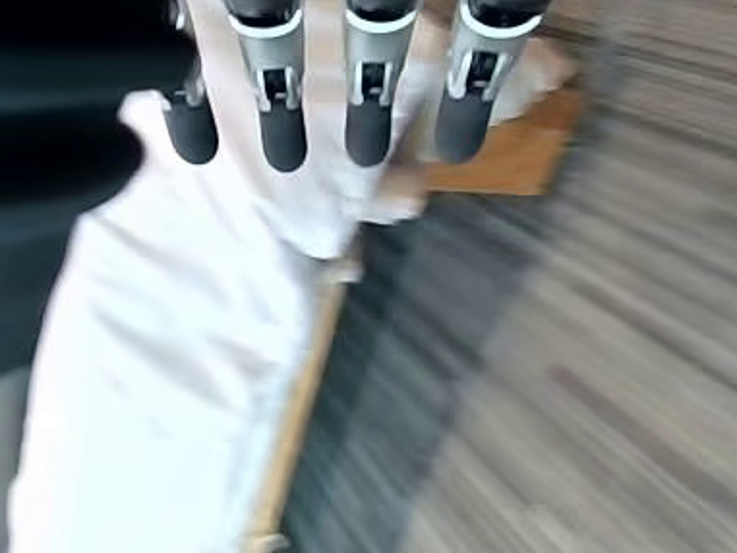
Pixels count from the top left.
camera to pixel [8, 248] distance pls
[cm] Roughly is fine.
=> About 7 cm.
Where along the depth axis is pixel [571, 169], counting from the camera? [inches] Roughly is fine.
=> About 30 in.
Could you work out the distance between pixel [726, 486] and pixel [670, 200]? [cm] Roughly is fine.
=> About 30 cm.
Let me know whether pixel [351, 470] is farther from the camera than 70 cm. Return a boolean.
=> True
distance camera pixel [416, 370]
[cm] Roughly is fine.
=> About 102 cm.
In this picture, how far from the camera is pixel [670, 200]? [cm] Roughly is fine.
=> About 68 cm.
